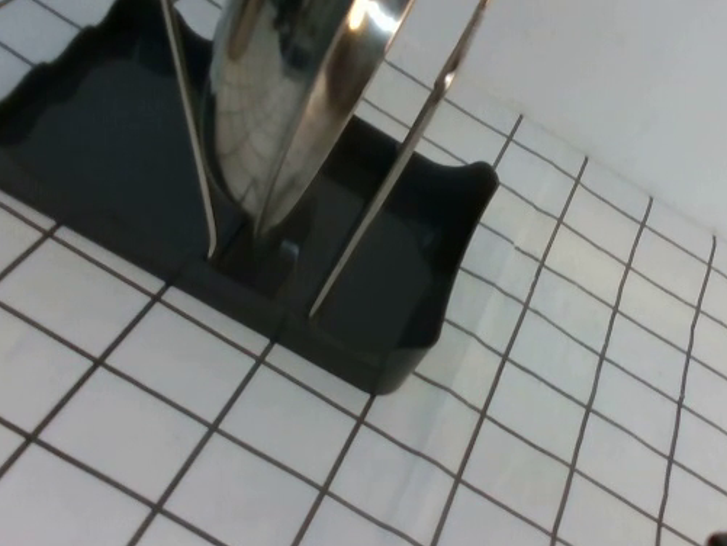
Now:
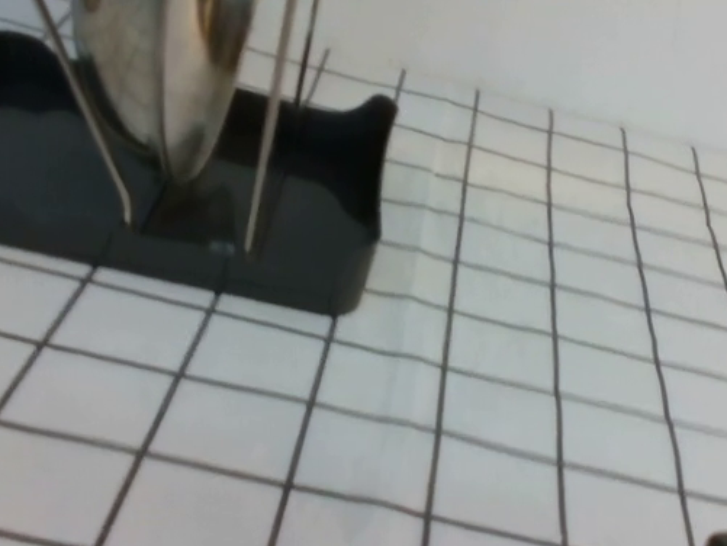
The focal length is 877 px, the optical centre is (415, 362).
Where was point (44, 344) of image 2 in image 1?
[100, 363]
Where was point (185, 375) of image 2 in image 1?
[218, 429]
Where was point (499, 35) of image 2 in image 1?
[630, 111]
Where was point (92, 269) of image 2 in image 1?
[164, 286]
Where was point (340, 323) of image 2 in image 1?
[376, 403]
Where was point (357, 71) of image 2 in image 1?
[475, 108]
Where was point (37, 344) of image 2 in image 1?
[93, 361]
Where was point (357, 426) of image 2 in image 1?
[359, 525]
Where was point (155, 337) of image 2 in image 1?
[202, 380]
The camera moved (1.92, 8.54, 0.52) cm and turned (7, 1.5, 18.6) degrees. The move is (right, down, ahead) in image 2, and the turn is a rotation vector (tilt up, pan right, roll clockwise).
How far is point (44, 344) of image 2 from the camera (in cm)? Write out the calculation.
Match in image 1: (100, 363)
Lens distortion: small
Without the rotation = (100, 363) rotated by (-7, -1.5, -18.6) degrees = (104, 577)
Disparity in y = 577 - 344 = 233 px
Pixels from centre = 577 - 362 = 215 px
Depth = (focal length · move down - pixels from centre · move ahead) / disparity = (877 · 8.54 - 215 · 0.52) / 233 = (7489.58 - 111.8) / 233 = 7377.78 / 233 = 31.7 cm
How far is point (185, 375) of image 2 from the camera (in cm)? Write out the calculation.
Match in image 1: (218, 429)
Lens distortion: small
Without the rotation = (218, 429) rotated by (-7, -1.5, -18.6) degrees = (240, 602)
Disparity in y = 602 - 375 = 227 px
Pixels from centre = 602 - 362 = 240 px
Depth = (focal length · move down - pixels from centre · move ahead) / disparity = (877 · 8.54 - 240 · 0.52) / 227 = (7489.58 - 124.8) / 227 = 7364.78 / 227 = 32.4 cm
